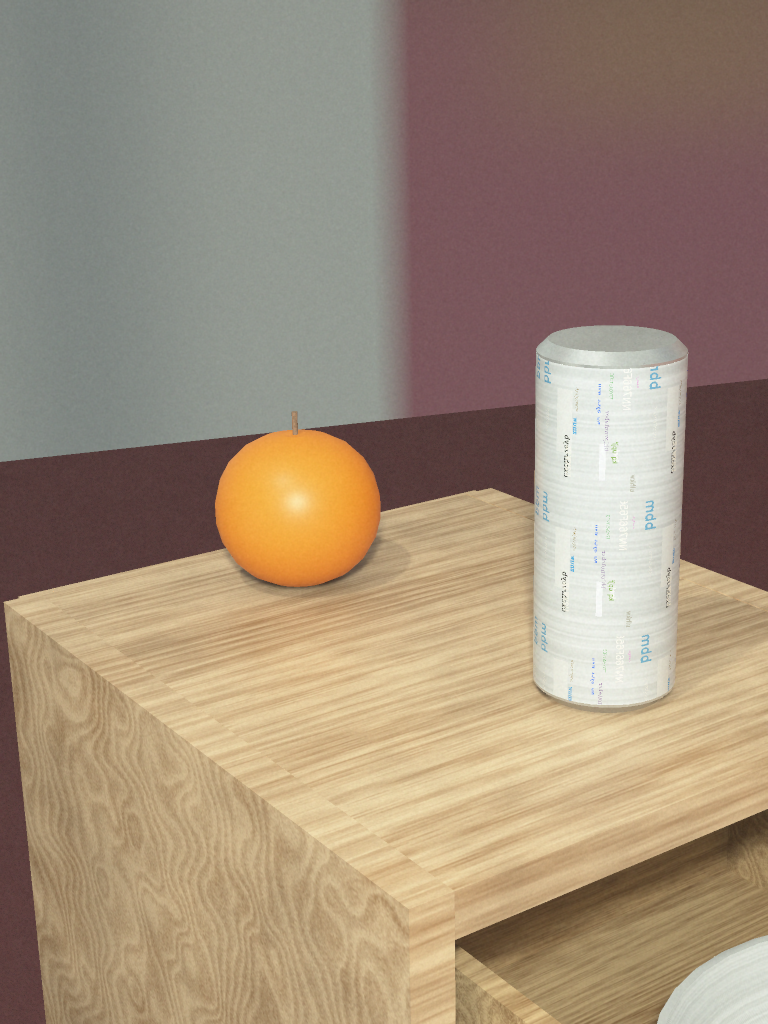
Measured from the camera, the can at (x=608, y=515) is 22 inches away.
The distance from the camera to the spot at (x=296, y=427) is 27 inches.
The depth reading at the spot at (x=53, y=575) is 161 inches.
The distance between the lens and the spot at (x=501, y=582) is 28 inches.
